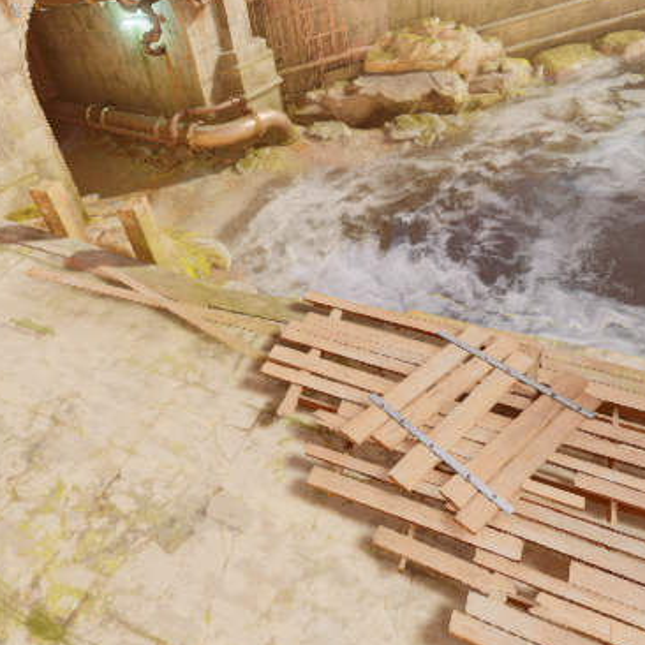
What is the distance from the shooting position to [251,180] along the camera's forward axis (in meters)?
14.1

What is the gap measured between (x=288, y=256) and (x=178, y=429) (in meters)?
5.95

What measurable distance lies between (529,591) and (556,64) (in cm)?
1486

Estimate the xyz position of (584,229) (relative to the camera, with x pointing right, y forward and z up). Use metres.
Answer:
(4.95, 11.82, 1.79)

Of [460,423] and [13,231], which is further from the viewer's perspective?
[13,231]

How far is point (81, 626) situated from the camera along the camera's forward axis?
4926mm

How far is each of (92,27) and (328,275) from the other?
34.6ft

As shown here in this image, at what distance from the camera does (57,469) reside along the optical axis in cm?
608

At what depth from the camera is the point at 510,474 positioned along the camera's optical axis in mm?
6133

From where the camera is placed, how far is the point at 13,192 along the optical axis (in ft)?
33.8

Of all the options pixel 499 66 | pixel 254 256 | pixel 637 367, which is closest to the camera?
pixel 637 367

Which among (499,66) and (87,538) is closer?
(87,538)

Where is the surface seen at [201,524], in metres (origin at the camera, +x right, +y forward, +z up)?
(-1.29, 5.75, -2.11)

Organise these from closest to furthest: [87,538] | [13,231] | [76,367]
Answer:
[87,538], [76,367], [13,231]

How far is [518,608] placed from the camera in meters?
5.42

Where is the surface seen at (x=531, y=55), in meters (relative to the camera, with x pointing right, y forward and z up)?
(5.64, 16.77, 7.42)

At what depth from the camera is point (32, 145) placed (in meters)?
10.8

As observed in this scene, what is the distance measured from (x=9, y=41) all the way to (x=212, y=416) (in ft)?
27.7

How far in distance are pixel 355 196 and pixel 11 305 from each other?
8164mm

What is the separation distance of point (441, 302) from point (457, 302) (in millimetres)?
274

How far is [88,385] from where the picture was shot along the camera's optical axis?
23.0 ft

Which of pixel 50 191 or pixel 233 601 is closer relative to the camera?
pixel 233 601

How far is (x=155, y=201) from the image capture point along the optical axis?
45.1ft
